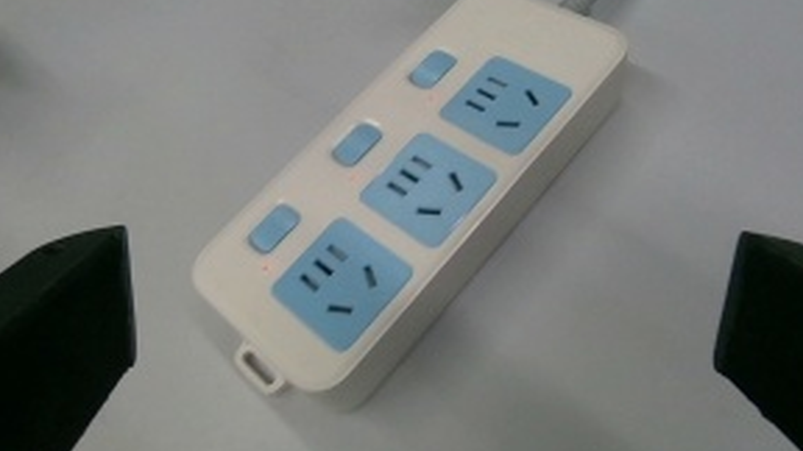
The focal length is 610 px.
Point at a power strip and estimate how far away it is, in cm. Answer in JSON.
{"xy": [330, 271], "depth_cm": 19.3}
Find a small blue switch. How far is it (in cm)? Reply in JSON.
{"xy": [283, 221], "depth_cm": 20.7}
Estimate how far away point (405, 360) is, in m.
0.20
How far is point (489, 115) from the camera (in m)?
0.21
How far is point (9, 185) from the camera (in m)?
0.30
